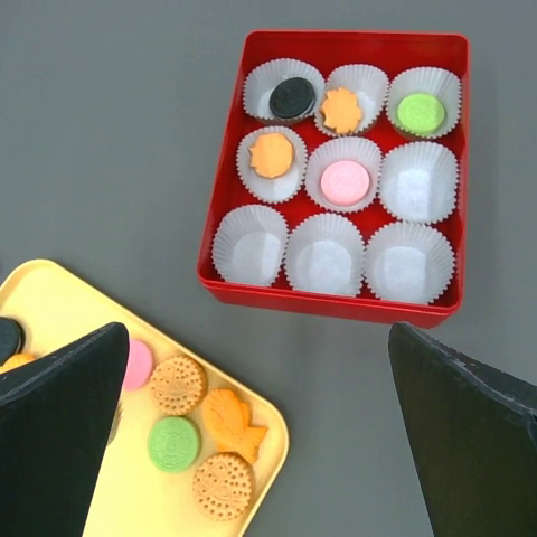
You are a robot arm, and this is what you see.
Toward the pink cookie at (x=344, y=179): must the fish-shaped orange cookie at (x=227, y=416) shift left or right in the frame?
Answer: right
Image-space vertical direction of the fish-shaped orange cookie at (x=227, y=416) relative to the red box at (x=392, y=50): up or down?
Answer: down
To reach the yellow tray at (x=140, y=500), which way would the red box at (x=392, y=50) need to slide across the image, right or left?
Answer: left
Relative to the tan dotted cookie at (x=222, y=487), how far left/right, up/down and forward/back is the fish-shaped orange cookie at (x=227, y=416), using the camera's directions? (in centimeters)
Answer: right 0.3; up 5.1; forward 1.1
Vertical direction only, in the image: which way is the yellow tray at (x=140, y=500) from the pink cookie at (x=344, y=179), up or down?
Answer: down
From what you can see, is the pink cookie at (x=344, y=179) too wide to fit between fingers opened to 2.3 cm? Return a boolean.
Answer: True
